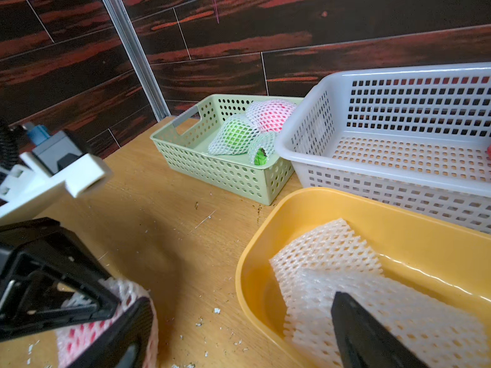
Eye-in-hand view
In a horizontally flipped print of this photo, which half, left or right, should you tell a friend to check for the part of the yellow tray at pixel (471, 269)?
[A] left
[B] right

[A] left

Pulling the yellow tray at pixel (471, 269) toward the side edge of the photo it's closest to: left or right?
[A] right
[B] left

[A] right

